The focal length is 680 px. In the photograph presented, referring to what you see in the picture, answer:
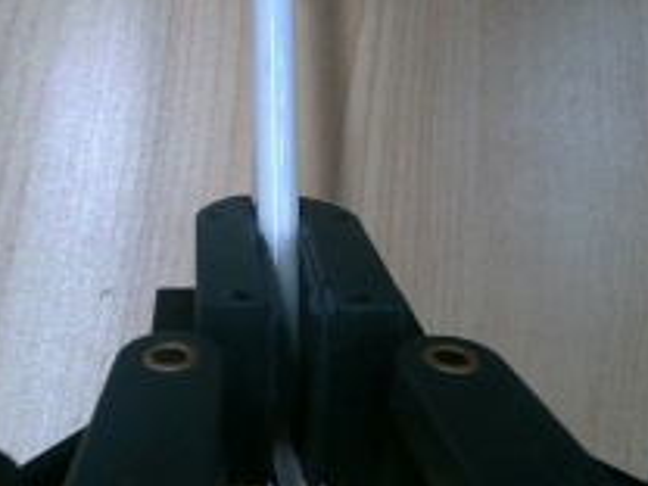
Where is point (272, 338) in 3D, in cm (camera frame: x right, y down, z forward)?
(-0.7, 1.2, 8.3)

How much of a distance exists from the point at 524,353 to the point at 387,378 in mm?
64

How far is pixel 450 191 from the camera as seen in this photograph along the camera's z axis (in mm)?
148

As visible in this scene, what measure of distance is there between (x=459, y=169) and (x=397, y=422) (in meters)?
0.08

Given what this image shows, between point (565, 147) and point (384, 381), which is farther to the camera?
point (565, 147)

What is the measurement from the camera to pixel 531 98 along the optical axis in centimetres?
15.6

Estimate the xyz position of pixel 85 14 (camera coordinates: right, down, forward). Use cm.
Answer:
(-5.5, -5.3, 15.1)

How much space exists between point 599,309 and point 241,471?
0.295 ft

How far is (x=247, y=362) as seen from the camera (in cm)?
8.2

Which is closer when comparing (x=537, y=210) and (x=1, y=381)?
(x=1, y=381)

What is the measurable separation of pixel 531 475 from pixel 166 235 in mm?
95

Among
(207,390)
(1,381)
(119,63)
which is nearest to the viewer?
(207,390)

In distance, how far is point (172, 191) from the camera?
142 mm

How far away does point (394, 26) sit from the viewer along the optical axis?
0.16 m

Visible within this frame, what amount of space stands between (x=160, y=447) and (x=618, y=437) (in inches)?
4.16

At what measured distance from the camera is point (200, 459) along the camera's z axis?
60 mm

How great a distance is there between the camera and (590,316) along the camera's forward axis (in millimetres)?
144

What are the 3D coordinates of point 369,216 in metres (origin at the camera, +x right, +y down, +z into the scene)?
(0.009, -0.005, 0.145)

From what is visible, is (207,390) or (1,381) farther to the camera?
(1,381)

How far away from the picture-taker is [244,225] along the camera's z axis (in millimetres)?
100

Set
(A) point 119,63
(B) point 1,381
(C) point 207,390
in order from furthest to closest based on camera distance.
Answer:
1. (A) point 119,63
2. (B) point 1,381
3. (C) point 207,390

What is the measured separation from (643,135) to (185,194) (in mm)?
99

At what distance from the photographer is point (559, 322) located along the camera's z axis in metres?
0.14
